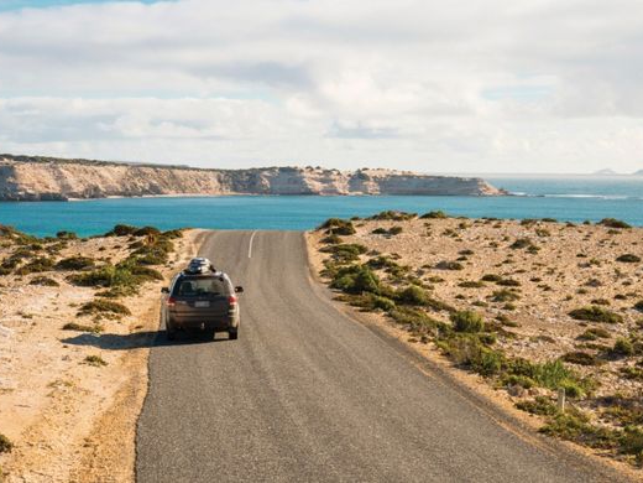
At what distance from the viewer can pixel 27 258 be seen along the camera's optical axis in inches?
1865

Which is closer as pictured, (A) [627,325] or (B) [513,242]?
(A) [627,325]

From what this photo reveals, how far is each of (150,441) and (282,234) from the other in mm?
53499

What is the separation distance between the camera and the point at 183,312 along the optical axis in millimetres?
21926

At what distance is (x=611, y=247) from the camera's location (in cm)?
5920

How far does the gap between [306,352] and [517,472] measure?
1021 centimetres

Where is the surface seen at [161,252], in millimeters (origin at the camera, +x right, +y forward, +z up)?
(-12166, 51416, -804)

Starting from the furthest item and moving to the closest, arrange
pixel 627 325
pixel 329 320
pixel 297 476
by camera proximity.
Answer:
pixel 627 325
pixel 329 320
pixel 297 476

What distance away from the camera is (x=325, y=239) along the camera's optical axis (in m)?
62.9

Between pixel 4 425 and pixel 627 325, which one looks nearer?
pixel 4 425

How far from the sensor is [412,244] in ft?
201

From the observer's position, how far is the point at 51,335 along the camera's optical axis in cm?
2312

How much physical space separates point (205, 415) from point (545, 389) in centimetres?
936

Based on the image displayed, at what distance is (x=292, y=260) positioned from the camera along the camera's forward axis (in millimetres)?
51767

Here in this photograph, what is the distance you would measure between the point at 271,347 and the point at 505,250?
40.6 metres

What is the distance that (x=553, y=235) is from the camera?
214ft

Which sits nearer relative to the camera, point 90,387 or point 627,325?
point 90,387

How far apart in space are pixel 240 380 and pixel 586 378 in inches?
408

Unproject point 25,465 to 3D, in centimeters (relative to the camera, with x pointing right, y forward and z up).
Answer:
(-497, 1125, -375)

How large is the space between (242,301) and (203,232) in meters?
35.9

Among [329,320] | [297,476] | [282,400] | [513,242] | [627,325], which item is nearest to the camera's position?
[297,476]

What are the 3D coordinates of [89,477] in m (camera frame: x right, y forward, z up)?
(-3.80, 11.05, -3.87)

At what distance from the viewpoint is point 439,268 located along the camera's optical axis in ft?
167
